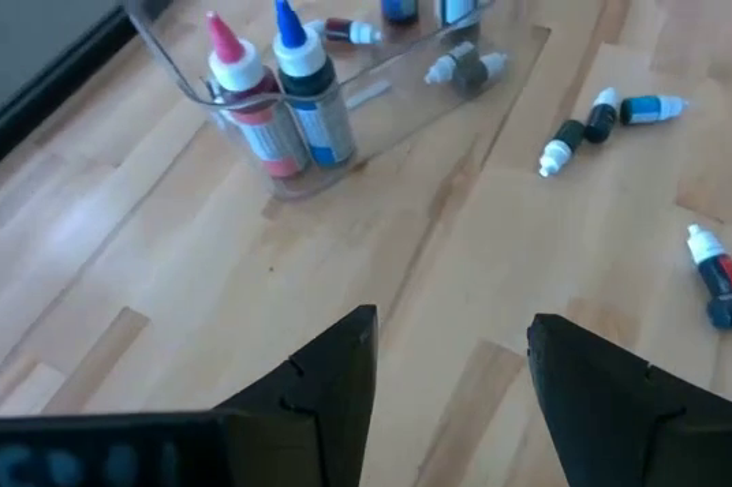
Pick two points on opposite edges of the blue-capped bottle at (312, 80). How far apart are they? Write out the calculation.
True size ≈ 3.4 cm
Edge pixels: (284, 92), (335, 72)
Size in pixels = √((335 - 284)² + (92 - 72)²) = 55 px
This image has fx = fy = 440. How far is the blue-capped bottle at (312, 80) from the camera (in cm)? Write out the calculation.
Depth = focal length · true size / size in pixels = 440 · 3.4 / 55 = 27.2 cm
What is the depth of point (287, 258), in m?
0.30
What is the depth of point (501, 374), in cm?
25.9
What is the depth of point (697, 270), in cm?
28.0
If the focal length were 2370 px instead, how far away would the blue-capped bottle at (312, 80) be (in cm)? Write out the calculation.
Depth = focal length · true size / size in pixels = 2370 · 3.4 / 55 = 146.5 cm
